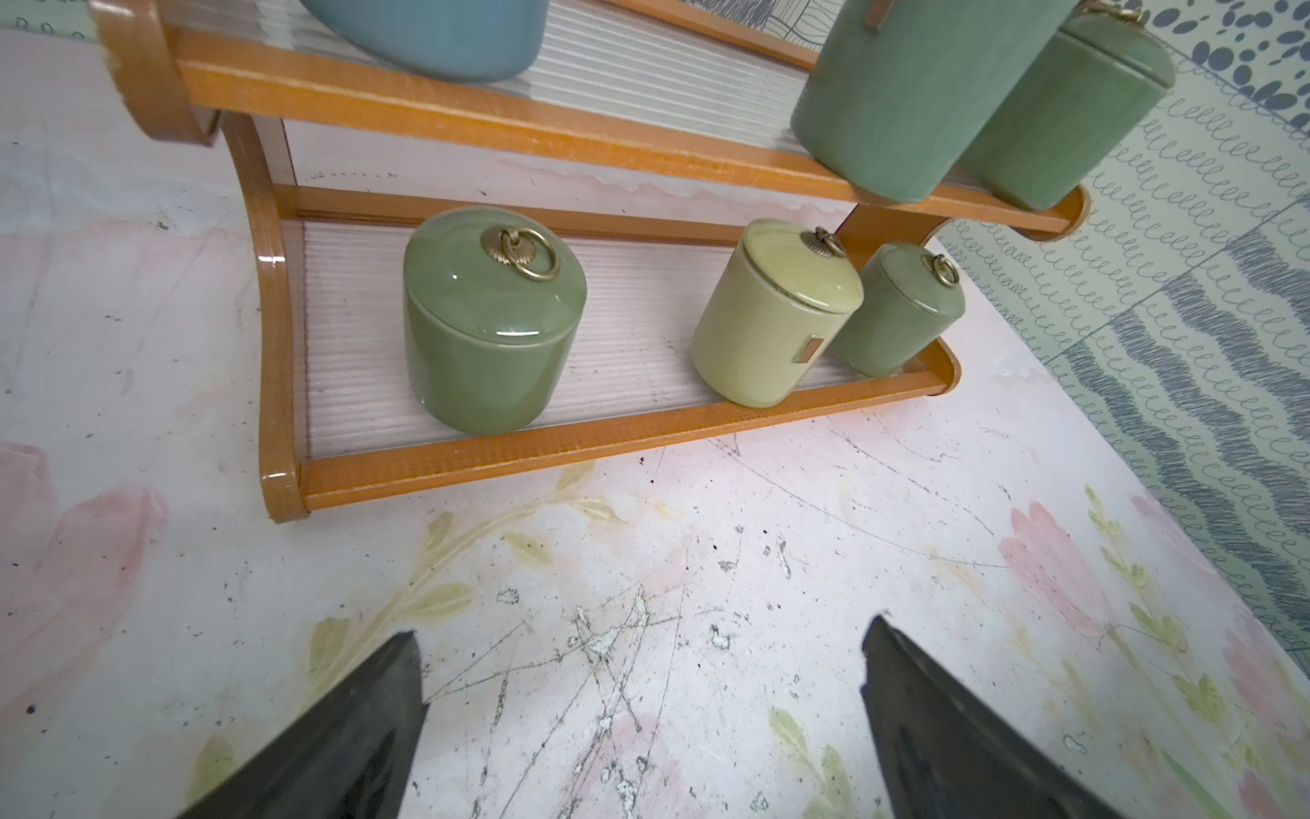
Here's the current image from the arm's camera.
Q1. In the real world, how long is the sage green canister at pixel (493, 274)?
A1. 9.6 cm

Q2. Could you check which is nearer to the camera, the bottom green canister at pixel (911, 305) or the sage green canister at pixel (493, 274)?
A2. the sage green canister

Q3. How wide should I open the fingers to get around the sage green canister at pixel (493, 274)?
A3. 6.8 cm

